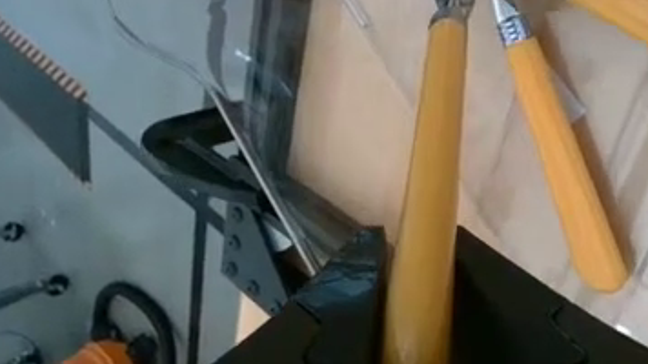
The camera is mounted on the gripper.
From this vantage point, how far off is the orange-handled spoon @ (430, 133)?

about 0.09 metres

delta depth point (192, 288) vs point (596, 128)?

about 2.20 metres

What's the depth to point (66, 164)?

about 2.90 metres

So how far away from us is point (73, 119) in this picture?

about 2.71 metres

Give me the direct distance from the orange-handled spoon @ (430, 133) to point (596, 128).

about 0.13 metres

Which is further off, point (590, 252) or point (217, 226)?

point (217, 226)

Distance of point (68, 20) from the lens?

about 2.47 metres

